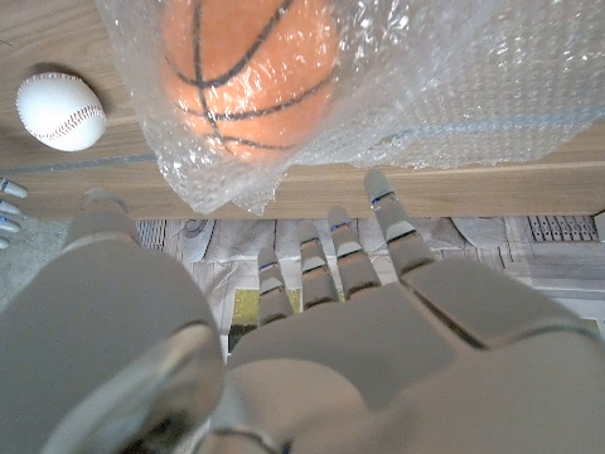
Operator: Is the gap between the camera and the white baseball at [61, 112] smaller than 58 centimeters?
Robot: yep
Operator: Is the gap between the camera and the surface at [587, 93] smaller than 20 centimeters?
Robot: nope
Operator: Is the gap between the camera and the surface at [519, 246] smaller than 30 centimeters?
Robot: nope
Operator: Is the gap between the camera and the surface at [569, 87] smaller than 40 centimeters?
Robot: yep
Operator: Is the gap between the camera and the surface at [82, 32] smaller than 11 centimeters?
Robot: nope
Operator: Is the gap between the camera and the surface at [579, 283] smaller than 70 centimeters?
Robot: yep
